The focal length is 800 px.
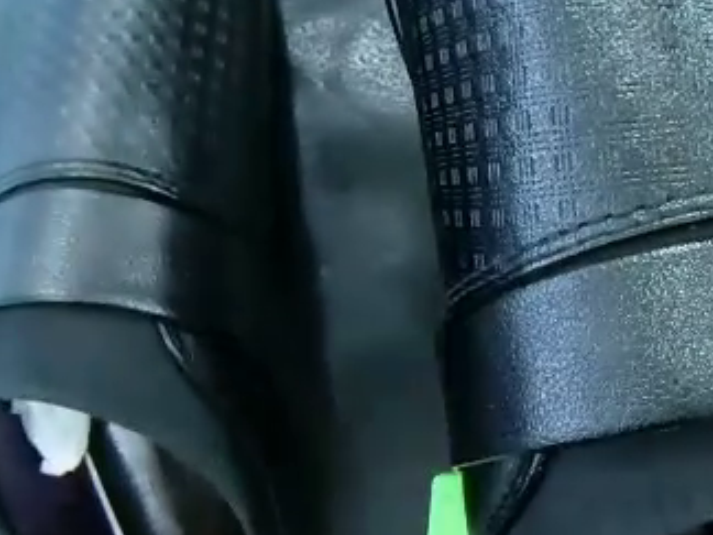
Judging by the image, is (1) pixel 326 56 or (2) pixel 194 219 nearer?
(2) pixel 194 219

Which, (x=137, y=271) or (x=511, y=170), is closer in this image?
(x=511, y=170)

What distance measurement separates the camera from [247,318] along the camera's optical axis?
0.160 metres

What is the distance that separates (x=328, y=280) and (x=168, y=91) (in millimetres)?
87

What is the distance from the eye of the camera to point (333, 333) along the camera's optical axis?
9.03 inches

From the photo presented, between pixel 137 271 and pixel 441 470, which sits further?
pixel 441 470

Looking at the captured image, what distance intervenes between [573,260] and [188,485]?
13.9 centimetres

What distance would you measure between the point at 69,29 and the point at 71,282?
5.7 cm

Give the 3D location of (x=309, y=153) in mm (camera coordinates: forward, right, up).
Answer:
(221, -14, 32)

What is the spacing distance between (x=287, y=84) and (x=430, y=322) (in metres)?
0.078

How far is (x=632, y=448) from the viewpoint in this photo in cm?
9.5

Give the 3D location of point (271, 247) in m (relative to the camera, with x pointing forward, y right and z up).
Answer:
(0.179, -0.019, 0.004)

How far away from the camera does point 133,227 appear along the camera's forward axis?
0.467 feet

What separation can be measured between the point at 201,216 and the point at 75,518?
98 millimetres

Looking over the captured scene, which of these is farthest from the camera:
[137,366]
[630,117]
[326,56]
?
[326,56]

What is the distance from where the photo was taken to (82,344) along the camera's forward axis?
134 mm

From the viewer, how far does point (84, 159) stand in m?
0.146

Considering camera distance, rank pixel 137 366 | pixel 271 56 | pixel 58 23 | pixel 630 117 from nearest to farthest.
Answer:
pixel 630 117 < pixel 137 366 < pixel 58 23 < pixel 271 56

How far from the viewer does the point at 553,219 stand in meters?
0.100

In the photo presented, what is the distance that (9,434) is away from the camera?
178 mm

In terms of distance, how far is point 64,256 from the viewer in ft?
0.450

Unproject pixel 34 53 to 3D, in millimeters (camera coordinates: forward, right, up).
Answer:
(157, -69, 45)

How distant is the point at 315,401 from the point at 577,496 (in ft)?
0.442
